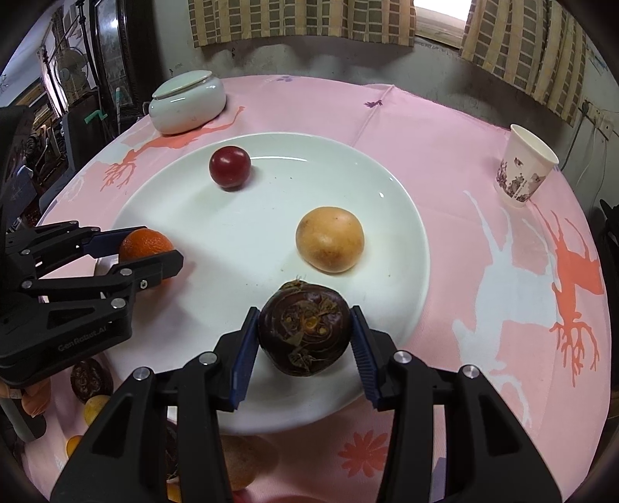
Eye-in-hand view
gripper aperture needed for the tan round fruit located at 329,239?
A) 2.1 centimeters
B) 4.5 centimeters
B

